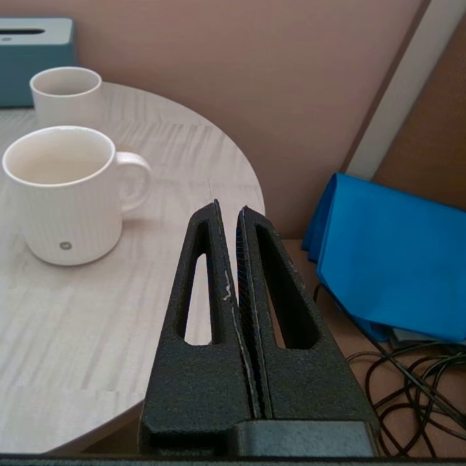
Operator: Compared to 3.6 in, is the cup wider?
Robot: Yes.
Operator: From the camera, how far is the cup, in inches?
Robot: 12.9 in.
